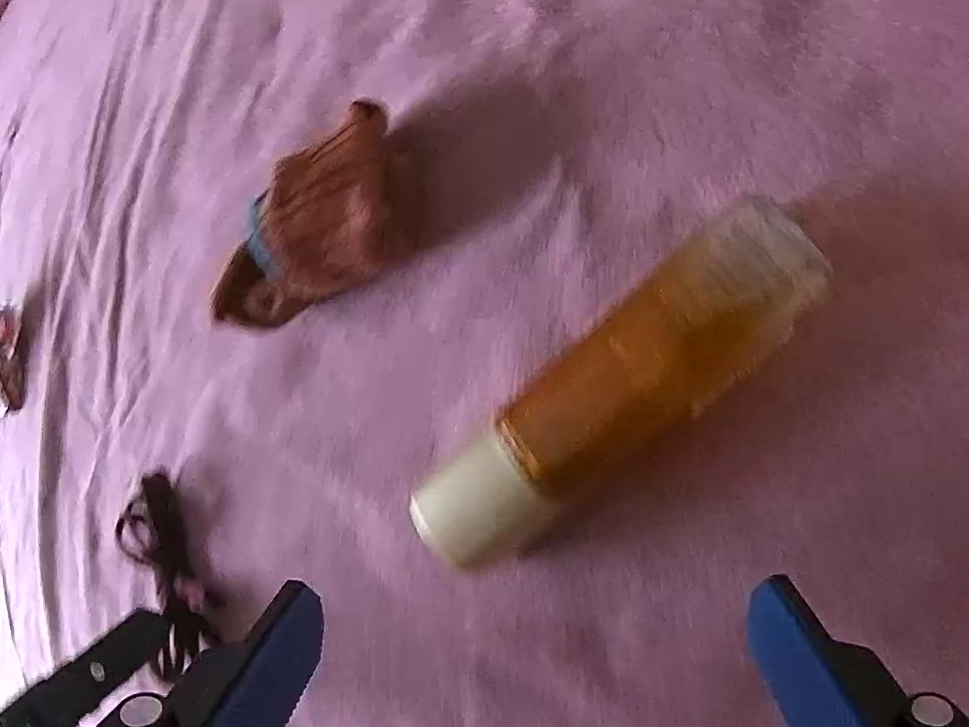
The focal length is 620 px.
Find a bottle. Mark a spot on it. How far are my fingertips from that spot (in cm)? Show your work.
Where the fingertips would meet: at (540, 589), depth ≈ 12.9 cm
Bottle: at (629, 370), depth ≈ 14.0 cm
Ahead = object depth − fingertip depth = 14.0 − 12.9 = 1.1 cm
Right of the fingertips ≈ 2.0 cm
Down from the fingertips ≈ -4.8 cm
Straight-line distance = √(ahead² + right² + down²) = √(1.1² + 2.0² + (-4.8)²) = 5.3 cm
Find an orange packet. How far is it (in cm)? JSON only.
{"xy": [318, 229], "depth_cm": 16.9}
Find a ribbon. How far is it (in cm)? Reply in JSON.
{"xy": [168, 550], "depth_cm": 24.5}
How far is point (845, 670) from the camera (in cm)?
8.0
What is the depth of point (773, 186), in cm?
14.5
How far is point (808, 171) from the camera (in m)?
0.14
